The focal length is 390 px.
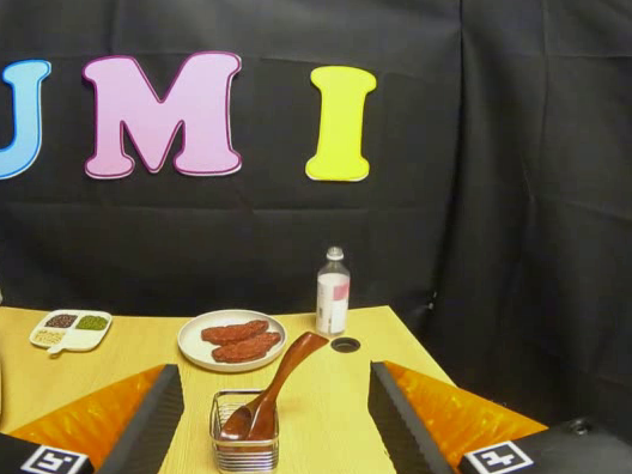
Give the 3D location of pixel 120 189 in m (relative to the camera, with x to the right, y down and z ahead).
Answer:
(-0.419, -0.109, 0.744)

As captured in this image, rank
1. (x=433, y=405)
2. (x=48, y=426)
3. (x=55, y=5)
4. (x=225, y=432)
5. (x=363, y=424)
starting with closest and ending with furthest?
(x=48, y=426) → (x=433, y=405) → (x=225, y=432) → (x=363, y=424) → (x=55, y=5)

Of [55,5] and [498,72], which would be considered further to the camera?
[498,72]

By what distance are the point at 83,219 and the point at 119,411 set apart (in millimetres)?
776

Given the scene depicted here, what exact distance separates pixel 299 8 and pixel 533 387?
1.18 m

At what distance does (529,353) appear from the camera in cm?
78.8

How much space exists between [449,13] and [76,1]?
995mm

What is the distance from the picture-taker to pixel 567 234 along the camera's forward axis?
71.4cm

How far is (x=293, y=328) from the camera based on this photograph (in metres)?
0.74

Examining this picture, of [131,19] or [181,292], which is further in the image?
[181,292]

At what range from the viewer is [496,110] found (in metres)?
0.86

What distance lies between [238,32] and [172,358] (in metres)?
0.77

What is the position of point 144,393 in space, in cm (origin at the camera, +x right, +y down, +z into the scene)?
(-6.2, 6.9, 12.4)

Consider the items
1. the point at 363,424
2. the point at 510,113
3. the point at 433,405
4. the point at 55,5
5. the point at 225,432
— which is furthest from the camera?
the point at 510,113

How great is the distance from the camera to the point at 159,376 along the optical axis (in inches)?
5.35

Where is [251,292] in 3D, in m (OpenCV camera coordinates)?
(-0.152, 0.154, 0.913)

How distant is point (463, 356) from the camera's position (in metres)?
0.97

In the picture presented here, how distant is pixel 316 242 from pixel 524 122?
61.3 centimetres

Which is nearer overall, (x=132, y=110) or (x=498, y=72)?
(x=132, y=110)

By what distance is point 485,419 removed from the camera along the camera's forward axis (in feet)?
0.34

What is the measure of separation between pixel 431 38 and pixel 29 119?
3.401ft

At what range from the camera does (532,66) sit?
73.9cm

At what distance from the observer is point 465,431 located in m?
0.10
